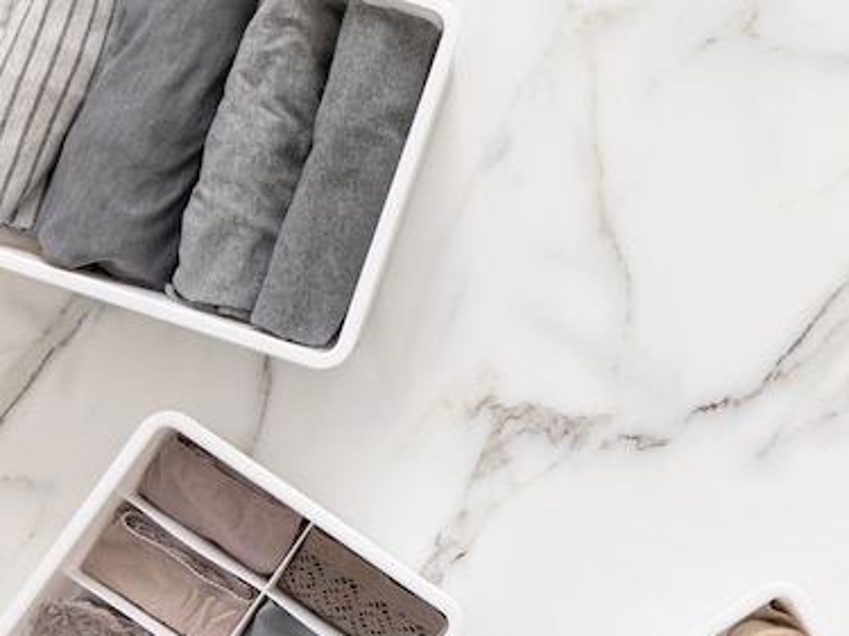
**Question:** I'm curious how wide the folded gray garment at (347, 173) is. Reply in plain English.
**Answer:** Roughly 5 cm.

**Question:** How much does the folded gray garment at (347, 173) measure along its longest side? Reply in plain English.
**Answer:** I'd guess 22 cm.

